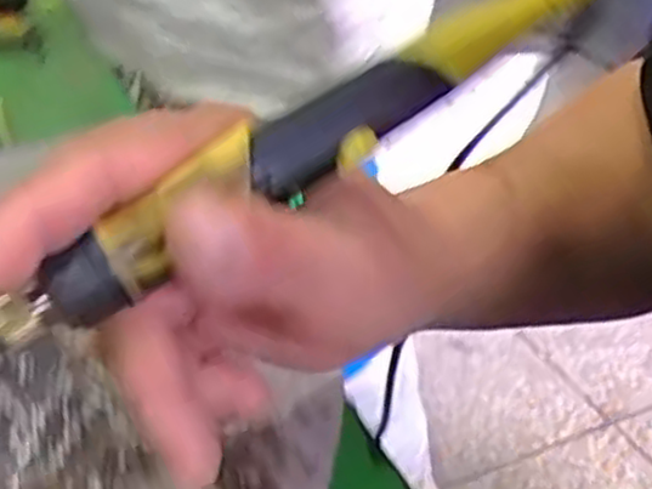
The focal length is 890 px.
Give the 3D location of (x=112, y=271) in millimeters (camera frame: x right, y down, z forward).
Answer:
(-44, 6, 184)

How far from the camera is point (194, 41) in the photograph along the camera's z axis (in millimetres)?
563

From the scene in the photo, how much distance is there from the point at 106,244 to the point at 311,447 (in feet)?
0.427

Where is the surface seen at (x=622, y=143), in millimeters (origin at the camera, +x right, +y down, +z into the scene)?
(99, -34, 308)

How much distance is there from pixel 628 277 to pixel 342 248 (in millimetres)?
170

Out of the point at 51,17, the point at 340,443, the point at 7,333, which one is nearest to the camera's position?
the point at 7,333

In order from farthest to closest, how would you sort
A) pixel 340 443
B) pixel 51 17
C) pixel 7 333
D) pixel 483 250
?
pixel 51 17 → pixel 340 443 → pixel 483 250 → pixel 7 333

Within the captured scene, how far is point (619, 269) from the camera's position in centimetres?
32.4

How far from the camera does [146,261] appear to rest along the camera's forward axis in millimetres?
184

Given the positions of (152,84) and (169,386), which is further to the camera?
(152,84)

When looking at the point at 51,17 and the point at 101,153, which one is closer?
the point at 101,153

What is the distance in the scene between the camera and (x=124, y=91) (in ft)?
1.929

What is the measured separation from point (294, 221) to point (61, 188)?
48mm

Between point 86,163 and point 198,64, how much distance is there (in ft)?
1.307

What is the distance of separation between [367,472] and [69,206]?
154mm

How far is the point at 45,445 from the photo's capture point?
0.273 meters

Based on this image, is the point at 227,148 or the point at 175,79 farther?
the point at 175,79

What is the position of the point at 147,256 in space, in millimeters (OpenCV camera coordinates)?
(-37, 3, 185)

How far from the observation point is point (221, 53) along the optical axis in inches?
21.92

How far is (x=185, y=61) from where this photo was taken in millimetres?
564

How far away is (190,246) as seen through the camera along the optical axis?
166mm

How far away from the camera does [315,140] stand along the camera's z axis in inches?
7.68

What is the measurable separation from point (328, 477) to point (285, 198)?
0.392ft
